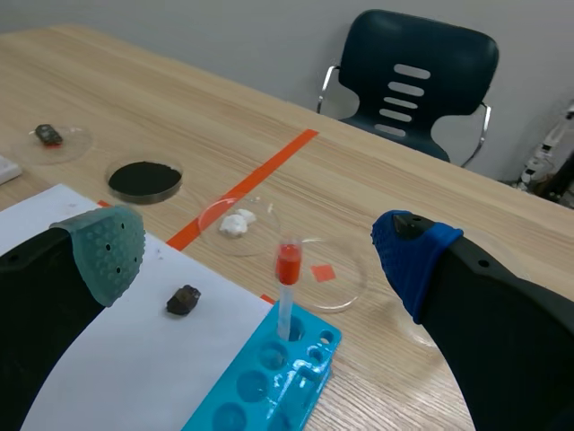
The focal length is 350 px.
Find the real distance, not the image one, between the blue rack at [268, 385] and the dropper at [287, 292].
6.0 cm.

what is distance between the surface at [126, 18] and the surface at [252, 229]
108.4 cm.

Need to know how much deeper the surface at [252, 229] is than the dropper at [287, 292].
20.6 cm.

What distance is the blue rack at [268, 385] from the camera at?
20.3 cm.

